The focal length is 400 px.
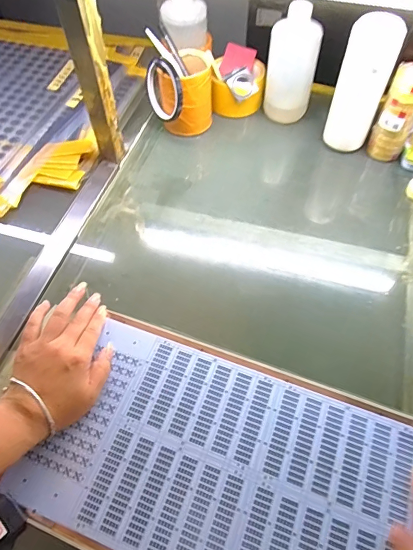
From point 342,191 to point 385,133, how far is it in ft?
0.467

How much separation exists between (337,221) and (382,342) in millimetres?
343

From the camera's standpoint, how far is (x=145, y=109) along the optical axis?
2.292 ft

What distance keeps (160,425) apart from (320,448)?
0.164 metres

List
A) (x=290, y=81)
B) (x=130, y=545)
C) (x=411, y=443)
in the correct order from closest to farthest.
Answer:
(x=130, y=545) → (x=411, y=443) → (x=290, y=81)

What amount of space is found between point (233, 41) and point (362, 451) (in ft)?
2.073

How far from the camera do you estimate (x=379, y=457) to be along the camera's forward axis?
400mm

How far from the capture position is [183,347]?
463 millimetres

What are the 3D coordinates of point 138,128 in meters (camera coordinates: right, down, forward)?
(-0.114, -0.247, 0.677)

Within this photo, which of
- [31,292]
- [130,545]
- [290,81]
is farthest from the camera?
[290,81]

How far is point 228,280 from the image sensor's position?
1.726 feet

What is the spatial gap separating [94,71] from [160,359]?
0.368 m

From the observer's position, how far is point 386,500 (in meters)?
0.379

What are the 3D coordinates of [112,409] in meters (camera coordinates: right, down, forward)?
(-0.099, 0.143, 0.426)

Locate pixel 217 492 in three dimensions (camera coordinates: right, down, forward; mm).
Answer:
(11, 208, 384)

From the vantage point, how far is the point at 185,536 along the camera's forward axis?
366 mm

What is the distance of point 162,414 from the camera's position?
42.4cm

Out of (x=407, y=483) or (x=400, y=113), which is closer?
(x=407, y=483)

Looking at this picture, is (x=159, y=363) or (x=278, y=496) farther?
(x=159, y=363)

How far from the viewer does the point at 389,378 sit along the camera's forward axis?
1.492ft

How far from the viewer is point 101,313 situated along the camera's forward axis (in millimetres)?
479

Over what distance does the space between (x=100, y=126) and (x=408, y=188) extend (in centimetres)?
45.5

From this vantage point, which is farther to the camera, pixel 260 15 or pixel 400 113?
pixel 260 15
